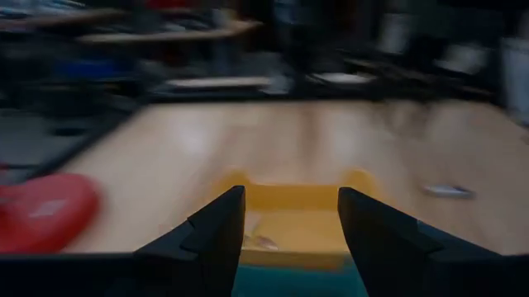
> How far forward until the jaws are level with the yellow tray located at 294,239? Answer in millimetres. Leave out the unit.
124
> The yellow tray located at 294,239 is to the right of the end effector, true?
yes
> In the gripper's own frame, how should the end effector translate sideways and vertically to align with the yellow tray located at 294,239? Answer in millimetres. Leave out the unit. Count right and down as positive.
18, 118
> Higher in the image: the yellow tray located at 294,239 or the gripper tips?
the gripper tips
